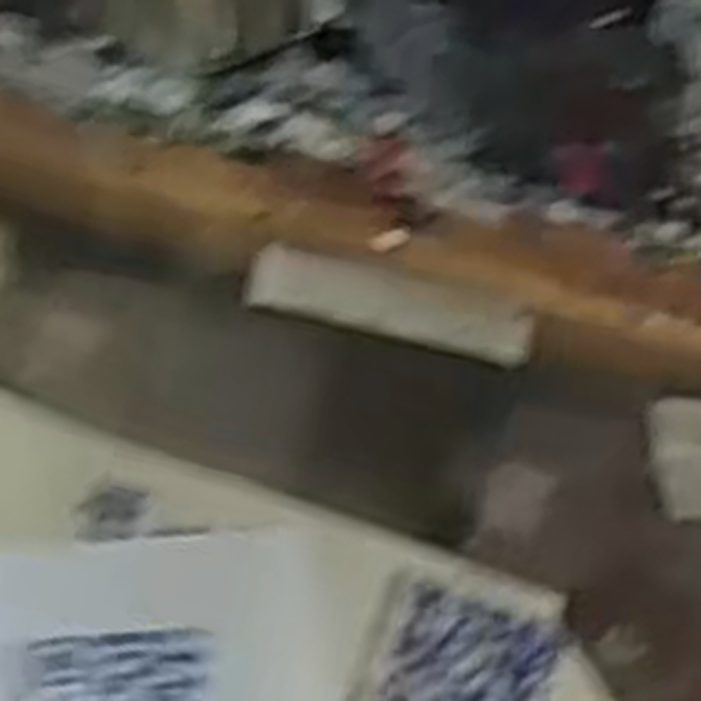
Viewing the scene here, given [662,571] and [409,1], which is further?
[409,1]

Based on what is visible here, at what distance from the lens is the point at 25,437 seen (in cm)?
56.2

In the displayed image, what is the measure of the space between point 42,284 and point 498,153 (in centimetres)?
21.8

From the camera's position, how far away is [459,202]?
2.081 feet

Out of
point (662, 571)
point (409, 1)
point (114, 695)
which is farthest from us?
point (409, 1)

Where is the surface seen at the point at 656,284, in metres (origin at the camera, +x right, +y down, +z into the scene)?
(0.108, -0.024, 0.620)

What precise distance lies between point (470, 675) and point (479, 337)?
13.2 cm

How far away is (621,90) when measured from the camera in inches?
26.52

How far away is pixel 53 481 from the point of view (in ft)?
1.828

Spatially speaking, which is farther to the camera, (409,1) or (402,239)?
(409,1)

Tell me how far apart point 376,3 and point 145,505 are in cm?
24.7

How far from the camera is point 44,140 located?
0.639 meters

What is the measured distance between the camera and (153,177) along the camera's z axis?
0.629 metres

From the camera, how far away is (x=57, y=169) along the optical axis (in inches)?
25.31

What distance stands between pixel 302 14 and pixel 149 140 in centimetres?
8.4

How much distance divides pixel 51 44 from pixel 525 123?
0.620ft

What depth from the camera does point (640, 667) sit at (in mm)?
543

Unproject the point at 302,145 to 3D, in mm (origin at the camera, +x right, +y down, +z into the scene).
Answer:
(-18, -78, 644)

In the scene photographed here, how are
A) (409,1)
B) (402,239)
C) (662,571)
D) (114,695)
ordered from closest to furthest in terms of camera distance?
(114,695)
(662,571)
(402,239)
(409,1)

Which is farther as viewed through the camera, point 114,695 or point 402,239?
point 402,239

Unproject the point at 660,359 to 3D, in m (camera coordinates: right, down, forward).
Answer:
(0.107, 0.002, 0.609)

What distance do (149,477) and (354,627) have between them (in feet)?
0.285

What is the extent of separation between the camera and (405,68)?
671 millimetres
